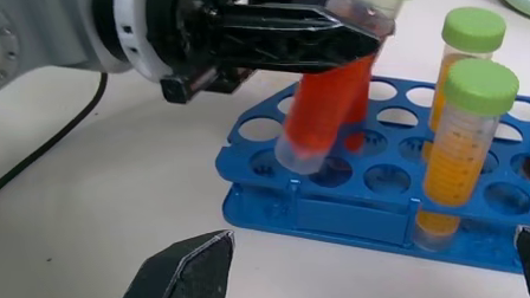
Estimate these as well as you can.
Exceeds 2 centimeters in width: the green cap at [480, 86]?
yes
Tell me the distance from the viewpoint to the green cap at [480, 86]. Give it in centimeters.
21.2 centimeters
